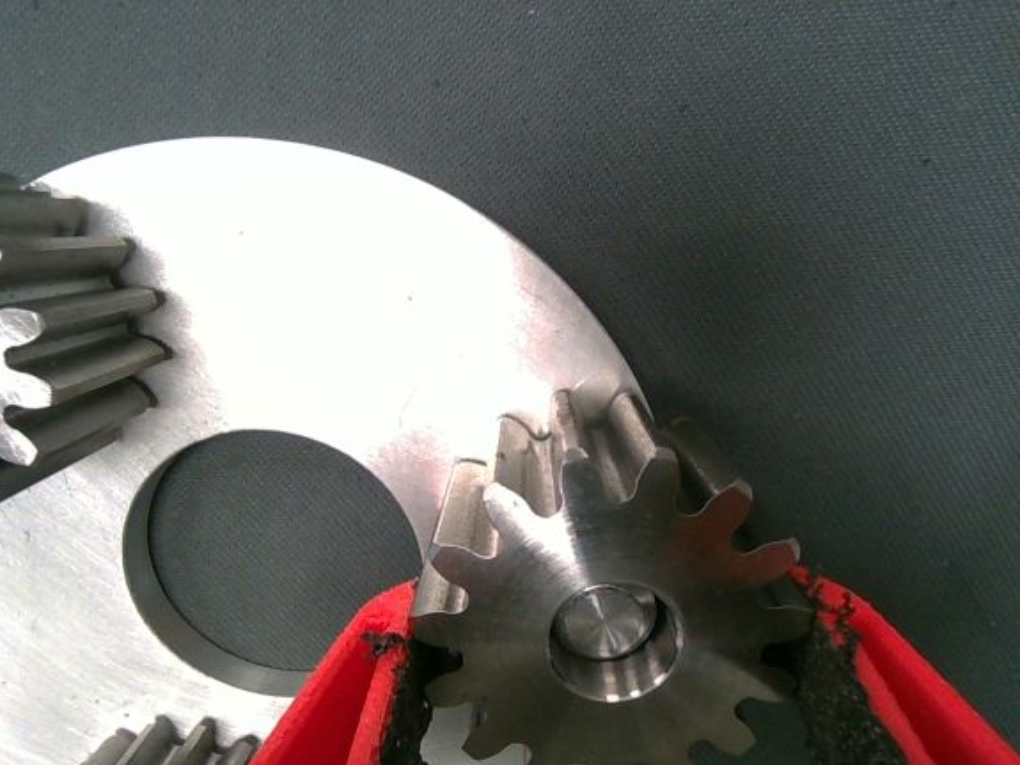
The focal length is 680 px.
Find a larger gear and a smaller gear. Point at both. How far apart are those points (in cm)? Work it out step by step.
Larger gear: pixel (605, 616), depth ~ 8.3 cm
Smaller gear: pixel (57, 350), depth ~ 8.7 cm
Difference in the image plane ~ 7.7 cm
Depth difference = 8.7 - 8.3 = 0.4 cm
Distance = sqrt(difference in the image plane**2 + depth difference**2) = sqrt(7.7**2 + 0.4**2) = 7.7 cm
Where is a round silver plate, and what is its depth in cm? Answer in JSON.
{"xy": [350, 311], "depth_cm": 10.4}
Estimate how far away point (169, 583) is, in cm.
12.3
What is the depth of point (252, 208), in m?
0.100
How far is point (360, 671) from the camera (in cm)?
7.5
